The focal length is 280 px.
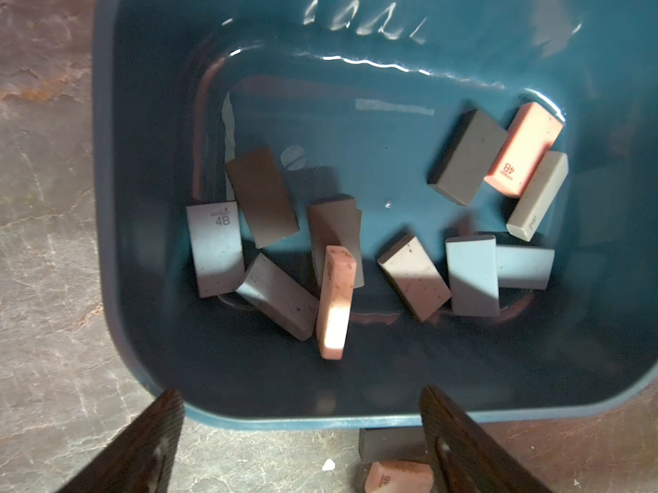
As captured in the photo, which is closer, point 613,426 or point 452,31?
point 452,31

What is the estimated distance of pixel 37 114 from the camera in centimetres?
11.8

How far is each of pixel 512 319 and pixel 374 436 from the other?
0.375 ft

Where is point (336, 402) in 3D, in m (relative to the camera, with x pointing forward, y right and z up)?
(0.115, 0.002, -0.060)

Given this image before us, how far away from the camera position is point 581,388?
0.15 meters

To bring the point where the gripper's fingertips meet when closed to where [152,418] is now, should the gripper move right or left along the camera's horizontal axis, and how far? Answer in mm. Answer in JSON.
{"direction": "left", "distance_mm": 40}

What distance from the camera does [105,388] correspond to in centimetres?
14.8

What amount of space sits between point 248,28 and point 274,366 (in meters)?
0.14

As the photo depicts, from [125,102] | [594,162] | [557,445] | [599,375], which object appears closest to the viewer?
[125,102]

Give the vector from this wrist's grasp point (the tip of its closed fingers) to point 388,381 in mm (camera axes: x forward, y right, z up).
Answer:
(36, 36, -8)

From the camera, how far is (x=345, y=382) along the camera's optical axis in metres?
0.13

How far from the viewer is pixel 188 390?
0.319 ft

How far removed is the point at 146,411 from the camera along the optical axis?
0.251 feet

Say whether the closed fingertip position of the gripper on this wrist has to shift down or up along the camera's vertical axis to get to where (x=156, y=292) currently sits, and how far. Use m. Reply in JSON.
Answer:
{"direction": "up", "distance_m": 0.033}

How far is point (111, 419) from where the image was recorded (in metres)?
0.15

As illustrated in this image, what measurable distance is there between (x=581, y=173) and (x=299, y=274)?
0.18 meters

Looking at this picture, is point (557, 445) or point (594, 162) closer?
point (594, 162)

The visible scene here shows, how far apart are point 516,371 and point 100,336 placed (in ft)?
0.73

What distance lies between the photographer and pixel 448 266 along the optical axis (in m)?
0.17

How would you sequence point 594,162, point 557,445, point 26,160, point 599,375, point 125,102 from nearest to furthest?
point 125,102, point 26,160, point 599,375, point 594,162, point 557,445

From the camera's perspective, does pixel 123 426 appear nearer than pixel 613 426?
Yes

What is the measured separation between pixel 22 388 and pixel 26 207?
96 millimetres

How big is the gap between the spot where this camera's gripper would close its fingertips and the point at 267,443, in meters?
0.12

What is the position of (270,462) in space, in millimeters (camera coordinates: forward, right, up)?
(184, -40, -136)

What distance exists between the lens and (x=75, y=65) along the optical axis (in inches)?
4.67

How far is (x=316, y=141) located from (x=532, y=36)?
0.10 m

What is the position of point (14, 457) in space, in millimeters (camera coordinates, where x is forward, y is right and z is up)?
(142, -183, -115)
